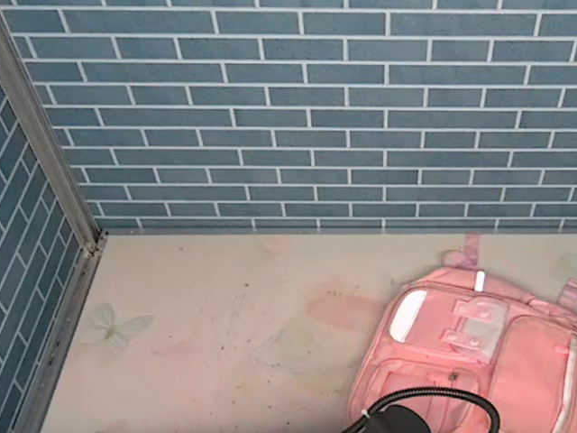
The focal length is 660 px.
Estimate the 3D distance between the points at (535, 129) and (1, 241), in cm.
85.3
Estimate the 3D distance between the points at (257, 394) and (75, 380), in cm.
28.9
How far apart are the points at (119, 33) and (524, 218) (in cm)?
75.2
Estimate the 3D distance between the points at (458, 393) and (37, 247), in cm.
79.1
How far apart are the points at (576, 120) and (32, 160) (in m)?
0.899
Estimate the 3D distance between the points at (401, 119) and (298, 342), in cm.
39.9
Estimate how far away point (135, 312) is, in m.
1.120
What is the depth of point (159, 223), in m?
1.268
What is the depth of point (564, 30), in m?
0.967
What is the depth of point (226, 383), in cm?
104.0
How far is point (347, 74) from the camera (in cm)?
102.0
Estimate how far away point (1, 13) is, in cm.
94.2
